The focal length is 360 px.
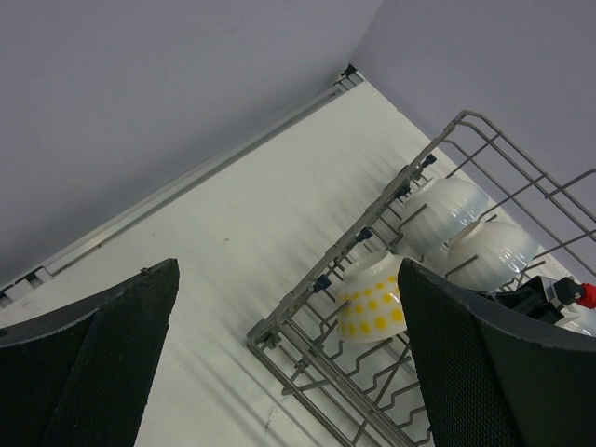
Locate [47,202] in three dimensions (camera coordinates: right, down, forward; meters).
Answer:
(-0.256, -0.024, 0.358)

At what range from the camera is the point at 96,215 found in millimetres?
435

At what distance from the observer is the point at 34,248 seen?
1.276 ft

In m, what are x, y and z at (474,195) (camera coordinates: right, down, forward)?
(0.208, -0.038, 0.440)

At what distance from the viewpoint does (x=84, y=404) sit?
0.087 m

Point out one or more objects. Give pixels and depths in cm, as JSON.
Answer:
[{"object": "rack", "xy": [307, 326], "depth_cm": 43.0}, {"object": "yellow bowl", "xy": [372, 308], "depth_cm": 33.2}]

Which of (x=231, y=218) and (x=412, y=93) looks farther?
(x=412, y=93)

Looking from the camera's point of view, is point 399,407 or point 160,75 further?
point 399,407

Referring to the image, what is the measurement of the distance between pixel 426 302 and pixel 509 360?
1.73 inches

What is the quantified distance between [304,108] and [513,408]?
0.642m

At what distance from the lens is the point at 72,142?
1.074 feet

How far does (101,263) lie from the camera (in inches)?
15.38

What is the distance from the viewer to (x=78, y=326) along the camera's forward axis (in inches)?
3.37

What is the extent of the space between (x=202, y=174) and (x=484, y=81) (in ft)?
1.642

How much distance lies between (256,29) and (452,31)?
376mm

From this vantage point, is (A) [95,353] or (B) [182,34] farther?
(B) [182,34]

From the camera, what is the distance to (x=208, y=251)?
43.9 cm

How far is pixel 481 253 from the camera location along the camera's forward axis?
1.437 feet
